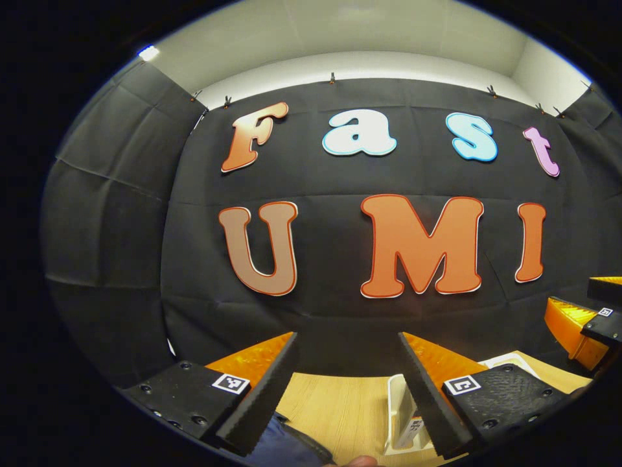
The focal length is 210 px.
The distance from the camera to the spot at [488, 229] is 41.3 centimeters.
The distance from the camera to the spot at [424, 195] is 50.0 centimeters.
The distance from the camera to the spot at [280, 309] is 64.1 centimeters.
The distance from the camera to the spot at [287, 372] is 10.0 centimeters.
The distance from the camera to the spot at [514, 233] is 37.5 centimeters.
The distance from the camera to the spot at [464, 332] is 41.5 centimeters.
